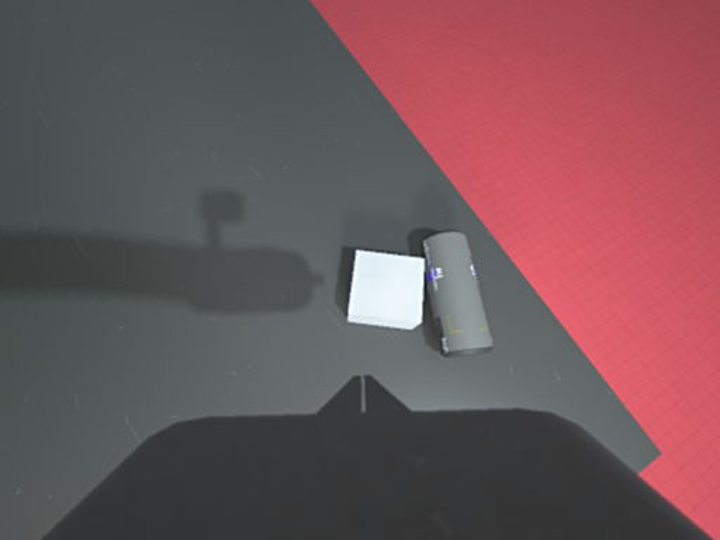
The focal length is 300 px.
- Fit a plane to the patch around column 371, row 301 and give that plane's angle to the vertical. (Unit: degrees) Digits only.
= 90
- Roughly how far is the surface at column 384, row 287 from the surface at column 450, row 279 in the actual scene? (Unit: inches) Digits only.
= 2.7
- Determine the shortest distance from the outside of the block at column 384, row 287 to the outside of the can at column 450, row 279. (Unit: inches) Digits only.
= 0.2
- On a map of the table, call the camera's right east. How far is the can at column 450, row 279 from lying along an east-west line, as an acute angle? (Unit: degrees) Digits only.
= 84
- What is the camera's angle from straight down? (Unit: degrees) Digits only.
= 20
